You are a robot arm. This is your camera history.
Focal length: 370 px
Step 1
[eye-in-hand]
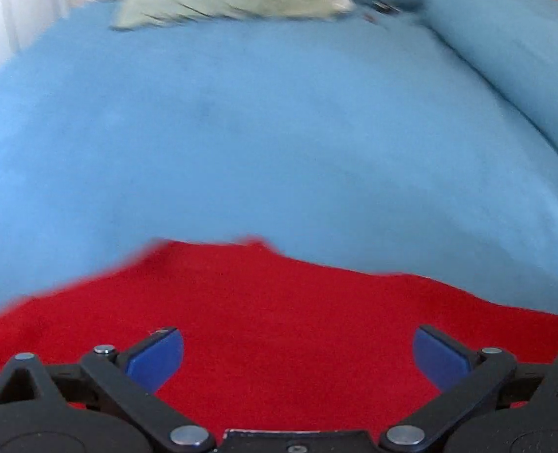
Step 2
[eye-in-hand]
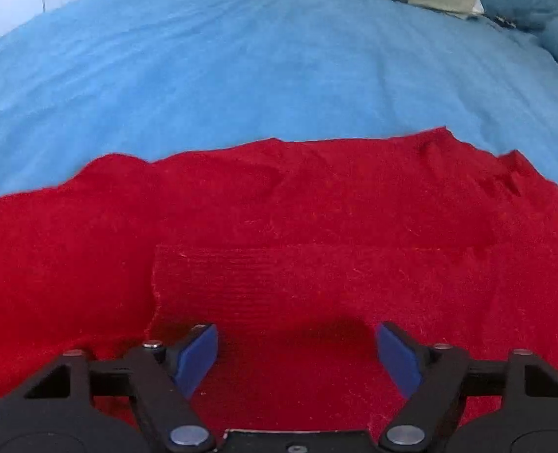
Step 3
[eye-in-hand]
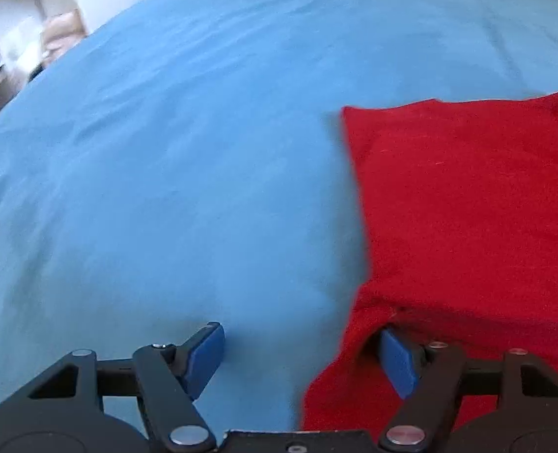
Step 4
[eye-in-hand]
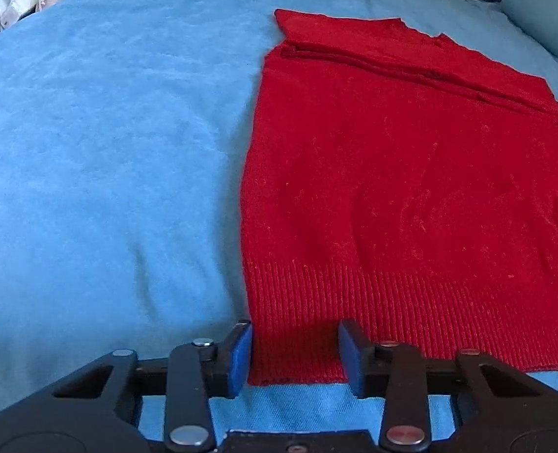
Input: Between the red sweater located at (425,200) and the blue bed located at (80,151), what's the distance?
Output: 25.2 centimeters
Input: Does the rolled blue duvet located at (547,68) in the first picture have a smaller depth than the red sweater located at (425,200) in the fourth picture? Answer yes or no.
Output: No
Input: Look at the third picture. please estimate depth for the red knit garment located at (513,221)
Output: 15.5 centimeters
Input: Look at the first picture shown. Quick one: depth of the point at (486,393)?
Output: 6.8 centimeters
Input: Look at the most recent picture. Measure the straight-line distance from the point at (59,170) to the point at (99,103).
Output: 9.2 centimeters
